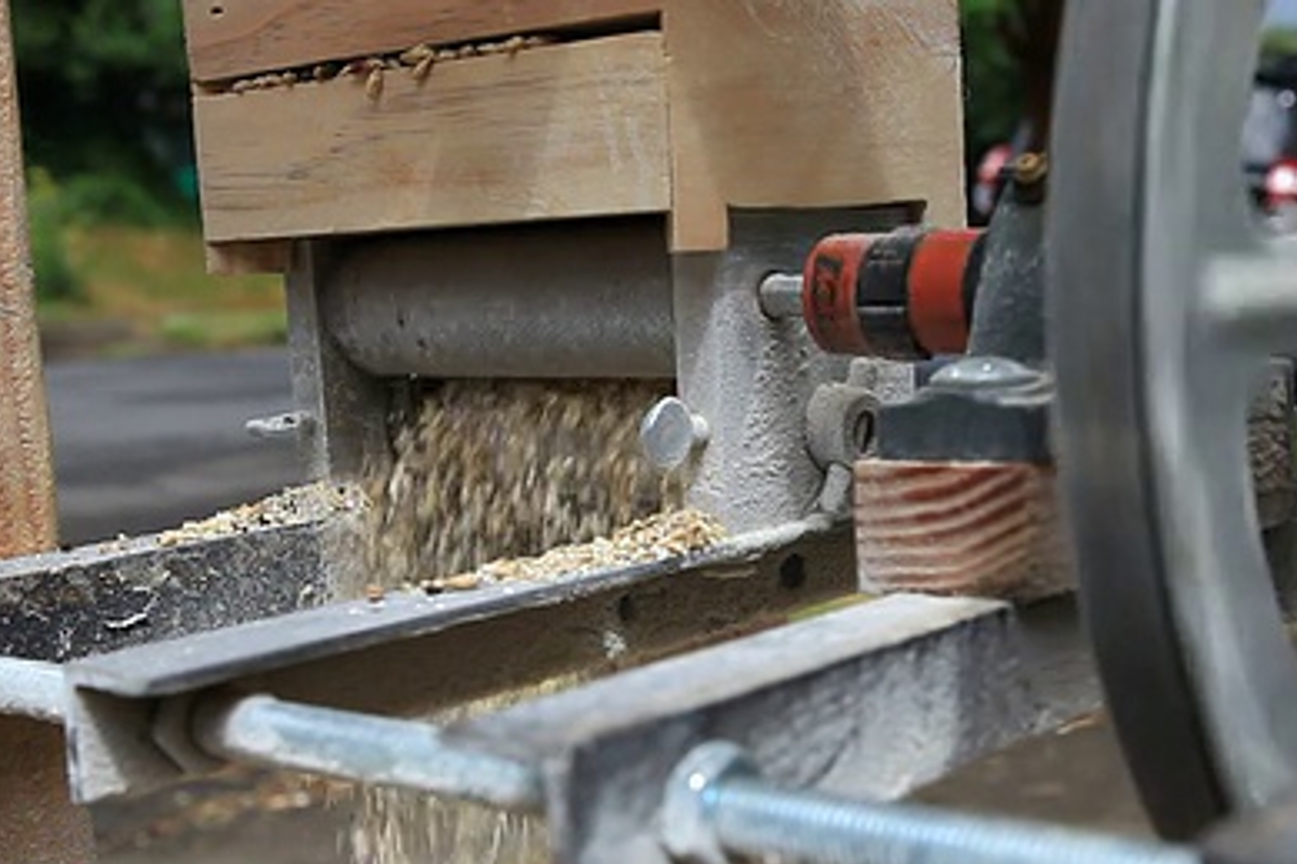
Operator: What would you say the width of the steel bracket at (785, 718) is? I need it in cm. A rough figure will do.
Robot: 4
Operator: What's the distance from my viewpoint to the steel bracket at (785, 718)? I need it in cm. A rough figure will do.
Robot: 82
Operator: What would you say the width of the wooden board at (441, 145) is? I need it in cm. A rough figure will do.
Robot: 6
